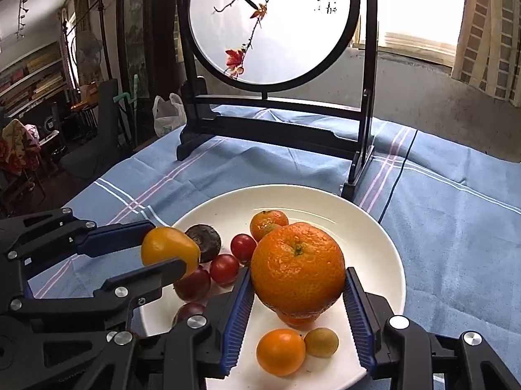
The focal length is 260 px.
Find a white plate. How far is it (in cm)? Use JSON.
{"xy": [367, 248], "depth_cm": 26.2}
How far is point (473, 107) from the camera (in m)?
0.75
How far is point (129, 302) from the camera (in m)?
0.10
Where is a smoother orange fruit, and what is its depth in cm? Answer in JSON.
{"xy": [280, 350], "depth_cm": 16.5}
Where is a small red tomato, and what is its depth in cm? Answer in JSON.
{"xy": [225, 266], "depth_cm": 23.7}
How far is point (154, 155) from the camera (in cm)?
47.0
